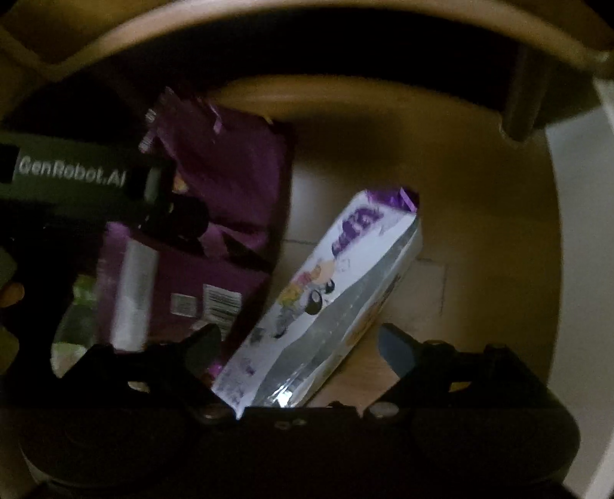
[INFO] dist point (388, 160) to point (334, 106) (centimetres): 7.8
[INFO] camera range to point (334, 106) (centimetres): 24.8
[INFO] camera depth of point (487, 326) (centimetres): 19.5
[INFO] viewer distance to point (388, 160) (centimetres): 23.3
